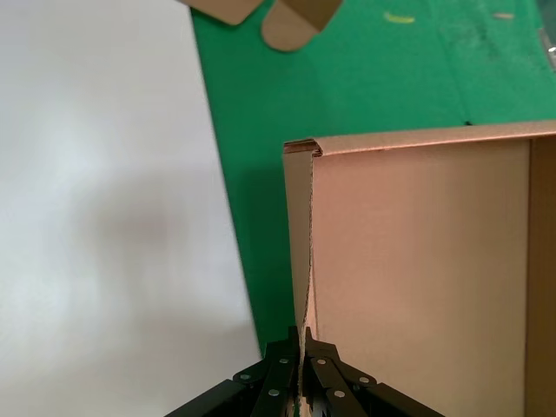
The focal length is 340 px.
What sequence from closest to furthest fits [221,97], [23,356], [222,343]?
1. [23,356]
2. [222,343]
3. [221,97]

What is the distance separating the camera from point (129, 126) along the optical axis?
0.219 meters

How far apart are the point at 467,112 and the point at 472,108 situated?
0.013 m

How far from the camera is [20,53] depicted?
200 mm

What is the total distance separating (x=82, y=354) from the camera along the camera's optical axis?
7.04 inches

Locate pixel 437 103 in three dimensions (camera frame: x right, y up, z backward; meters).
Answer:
(0.176, 0.120, -0.378)

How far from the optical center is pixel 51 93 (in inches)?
7.97

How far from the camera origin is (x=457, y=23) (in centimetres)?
43.7

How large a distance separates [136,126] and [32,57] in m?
0.069

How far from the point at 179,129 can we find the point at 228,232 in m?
0.079

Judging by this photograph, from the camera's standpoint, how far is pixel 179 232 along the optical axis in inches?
8.53

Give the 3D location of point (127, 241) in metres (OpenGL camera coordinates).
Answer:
(-0.091, -0.018, -0.202)

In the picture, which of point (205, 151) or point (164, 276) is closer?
point (164, 276)

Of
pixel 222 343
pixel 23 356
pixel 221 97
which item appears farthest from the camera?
pixel 221 97

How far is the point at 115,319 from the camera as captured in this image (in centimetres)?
18.9

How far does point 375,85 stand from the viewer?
34.1 centimetres

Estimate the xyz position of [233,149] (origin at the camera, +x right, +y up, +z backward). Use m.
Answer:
(-0.034, 0.045, -0.251)

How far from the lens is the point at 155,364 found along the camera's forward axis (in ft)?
0.633

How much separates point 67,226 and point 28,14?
0.135m

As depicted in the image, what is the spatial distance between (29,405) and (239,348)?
0.110 meters

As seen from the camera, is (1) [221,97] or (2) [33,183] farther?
(1) [221,97]

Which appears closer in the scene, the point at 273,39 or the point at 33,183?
the point at 33,183

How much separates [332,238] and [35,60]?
20.9 centimetres
